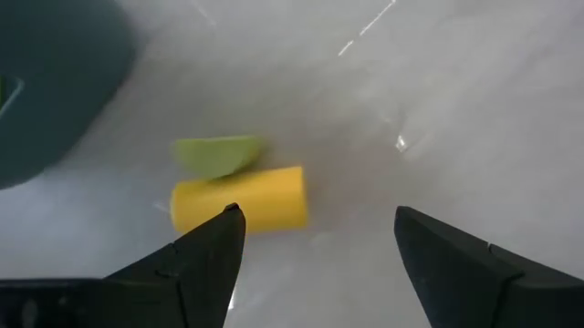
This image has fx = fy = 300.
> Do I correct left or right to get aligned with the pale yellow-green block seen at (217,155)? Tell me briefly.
In this image, the pale yellow-green block seen at (217,155) sits on the gripper's left.
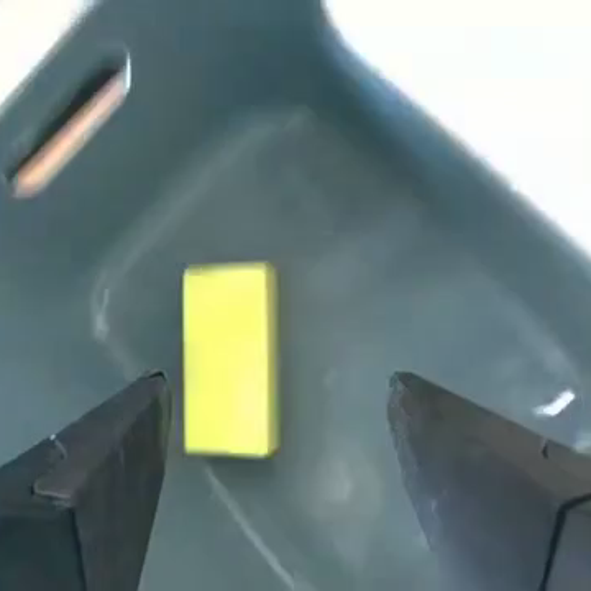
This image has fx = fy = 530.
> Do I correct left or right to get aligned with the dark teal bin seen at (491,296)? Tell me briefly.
In this image, the dark teal bin seen at (491,296) sits on the gripper's right.
